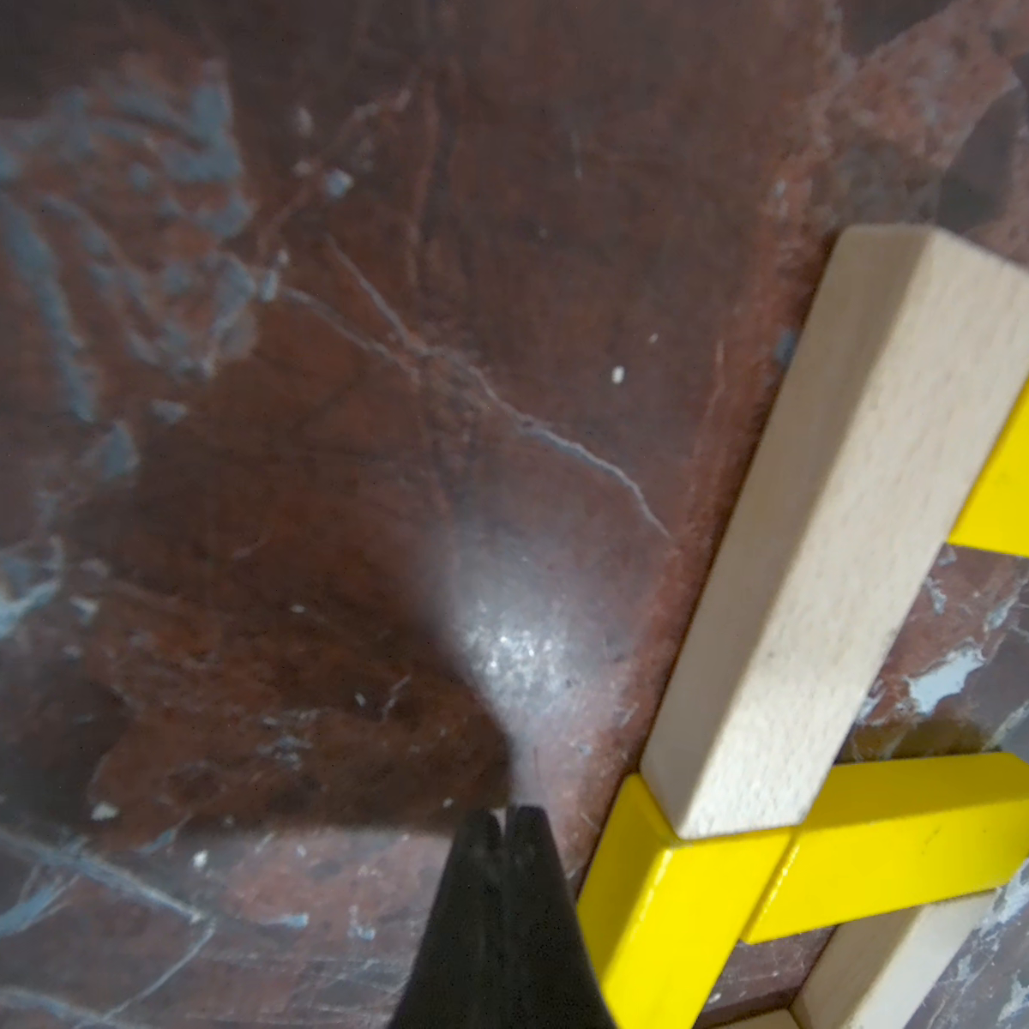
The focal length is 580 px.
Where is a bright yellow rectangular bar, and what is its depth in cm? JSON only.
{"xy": [671, 894], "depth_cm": 10.1}
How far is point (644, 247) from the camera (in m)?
0.071
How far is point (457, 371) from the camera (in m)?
0.070
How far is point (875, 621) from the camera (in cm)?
8.9
